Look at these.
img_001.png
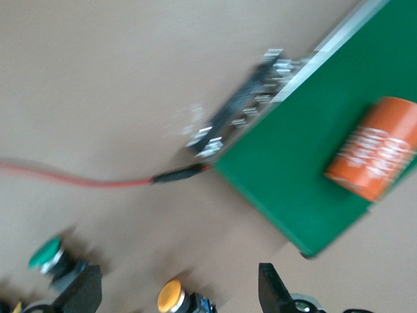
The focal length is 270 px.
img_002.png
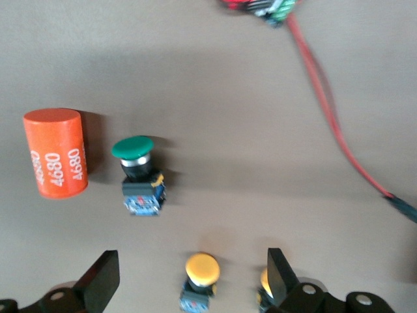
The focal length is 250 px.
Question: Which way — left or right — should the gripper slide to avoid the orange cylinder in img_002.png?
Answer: Right.

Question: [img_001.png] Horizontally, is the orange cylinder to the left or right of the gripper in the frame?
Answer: Right.

